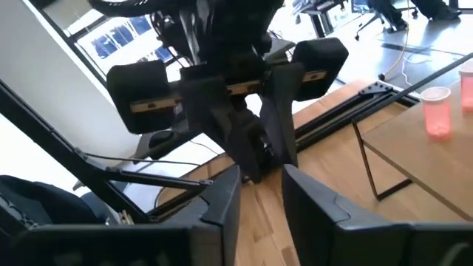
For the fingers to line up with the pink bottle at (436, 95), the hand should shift 20.7 centimeters right.
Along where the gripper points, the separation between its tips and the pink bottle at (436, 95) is 16.6 centimeters.
